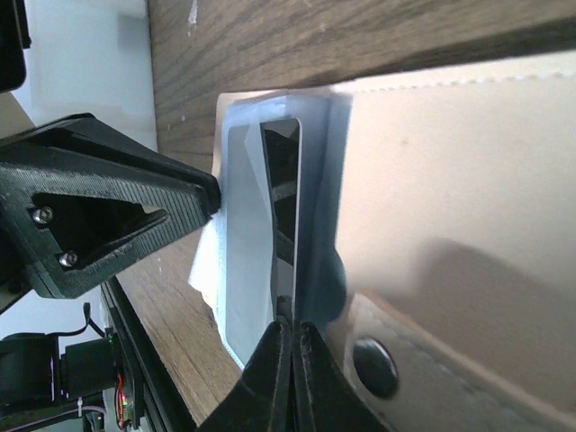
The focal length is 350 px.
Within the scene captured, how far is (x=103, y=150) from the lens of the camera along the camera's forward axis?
146 mm

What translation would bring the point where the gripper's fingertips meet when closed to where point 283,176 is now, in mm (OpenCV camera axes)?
(-3, -46, 9)

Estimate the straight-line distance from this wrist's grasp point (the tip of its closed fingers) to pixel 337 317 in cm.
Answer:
1.7

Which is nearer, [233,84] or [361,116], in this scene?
[361,116]

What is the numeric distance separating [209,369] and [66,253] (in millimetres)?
109

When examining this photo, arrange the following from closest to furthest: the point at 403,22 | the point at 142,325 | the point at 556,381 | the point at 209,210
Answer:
1. the point at 556,381
2. the point at 403,22
3. the point at 209,210
4. the point at 142,325

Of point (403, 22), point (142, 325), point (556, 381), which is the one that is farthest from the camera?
point (142, 325)

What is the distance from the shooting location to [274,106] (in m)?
0.100

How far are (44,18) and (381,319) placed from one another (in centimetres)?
27.7

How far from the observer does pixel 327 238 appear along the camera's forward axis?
10.7cm

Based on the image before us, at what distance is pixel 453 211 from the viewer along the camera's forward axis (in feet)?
0.245

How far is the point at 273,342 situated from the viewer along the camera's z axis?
0.259 feet

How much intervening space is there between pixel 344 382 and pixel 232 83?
0.137m

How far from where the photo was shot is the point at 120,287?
0.491 m

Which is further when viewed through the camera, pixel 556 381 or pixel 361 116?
pixel 361 116

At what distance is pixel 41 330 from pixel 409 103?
79.7cm

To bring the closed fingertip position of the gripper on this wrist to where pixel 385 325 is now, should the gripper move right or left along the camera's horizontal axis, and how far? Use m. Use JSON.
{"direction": "right", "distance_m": 0.024}

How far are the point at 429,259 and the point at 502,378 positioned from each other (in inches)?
1.05

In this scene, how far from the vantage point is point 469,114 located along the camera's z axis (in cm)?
7.0

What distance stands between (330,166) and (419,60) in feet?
0.120

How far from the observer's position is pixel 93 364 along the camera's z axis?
413 mm

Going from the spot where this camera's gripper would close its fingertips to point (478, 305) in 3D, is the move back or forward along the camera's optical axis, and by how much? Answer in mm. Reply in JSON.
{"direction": "back", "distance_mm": 24}

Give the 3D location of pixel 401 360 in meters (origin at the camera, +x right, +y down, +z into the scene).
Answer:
(0.028, 0.035, 0.085)

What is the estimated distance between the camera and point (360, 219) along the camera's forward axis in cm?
9.7

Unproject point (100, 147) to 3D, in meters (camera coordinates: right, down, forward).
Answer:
(-0.078, -0.029, 0.146)

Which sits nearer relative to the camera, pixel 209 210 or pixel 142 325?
pixel 209 210

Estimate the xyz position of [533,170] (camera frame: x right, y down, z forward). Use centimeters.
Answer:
(4.4, -0.8, 6.2)
